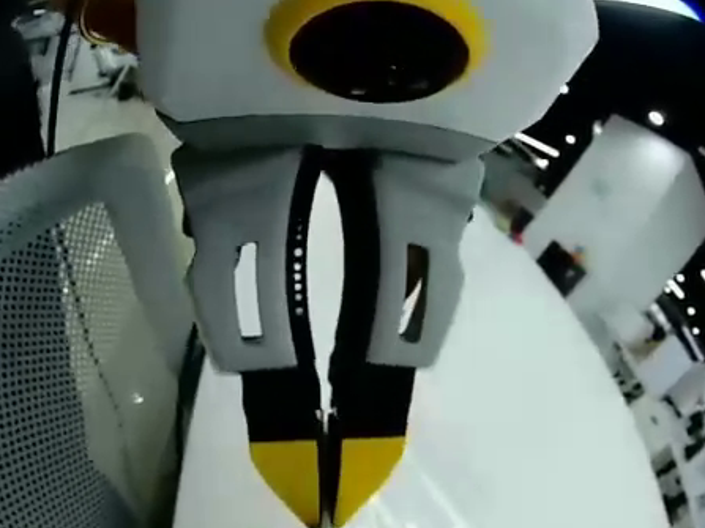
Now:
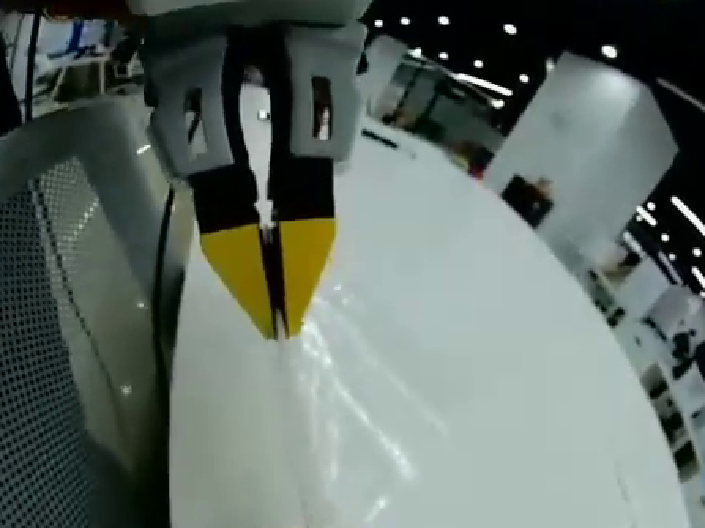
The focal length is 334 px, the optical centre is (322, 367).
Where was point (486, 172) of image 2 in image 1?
[525, 235]
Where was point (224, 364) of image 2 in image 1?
[239, 457]
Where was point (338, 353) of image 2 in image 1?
hidden
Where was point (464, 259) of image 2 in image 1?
[498, 341]
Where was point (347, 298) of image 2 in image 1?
hidden
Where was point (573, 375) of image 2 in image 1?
[587, 471]
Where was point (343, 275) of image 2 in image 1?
hidden
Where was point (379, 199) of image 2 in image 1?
hidden
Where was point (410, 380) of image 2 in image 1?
[428, 485]
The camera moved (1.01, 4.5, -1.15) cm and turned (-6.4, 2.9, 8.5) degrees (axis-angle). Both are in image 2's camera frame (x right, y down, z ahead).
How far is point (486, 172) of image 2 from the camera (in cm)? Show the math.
Match in image 1: (525, 235)
Lens distortion: too large to triangulate
Depth ≈ 236.2 cm
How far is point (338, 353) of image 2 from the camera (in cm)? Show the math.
Match in image 1: hidden, so can't triangulate
Depth ≈ 26.8 cm
